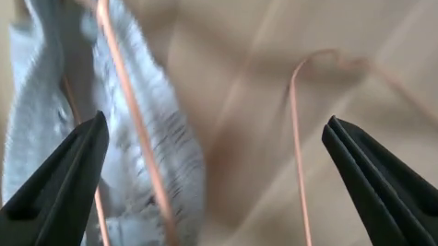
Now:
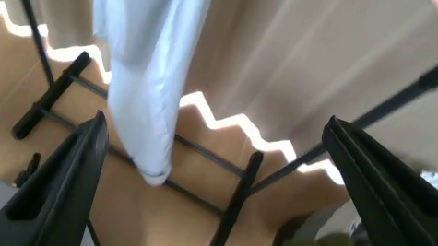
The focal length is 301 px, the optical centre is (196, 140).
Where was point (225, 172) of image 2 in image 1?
out of view
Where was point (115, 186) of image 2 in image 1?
out of view
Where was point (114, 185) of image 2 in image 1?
out of view
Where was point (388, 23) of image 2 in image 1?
[338, 224]
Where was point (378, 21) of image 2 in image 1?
[329, 223]
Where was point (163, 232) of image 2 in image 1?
out of view
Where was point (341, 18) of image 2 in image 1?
[294, 222]
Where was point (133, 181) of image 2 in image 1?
out of view
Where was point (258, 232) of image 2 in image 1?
out of view
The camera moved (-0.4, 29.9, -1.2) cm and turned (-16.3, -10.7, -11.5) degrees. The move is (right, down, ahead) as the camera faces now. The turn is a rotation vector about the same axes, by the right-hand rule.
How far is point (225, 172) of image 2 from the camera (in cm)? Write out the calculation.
In image 1: out of view, so can't triangulate
Estimated depth ≈ 114.2 cm
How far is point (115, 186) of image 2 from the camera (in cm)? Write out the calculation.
In image 1: out of view, so can't triangulate
Estimated depth ≈ 102.4 cm
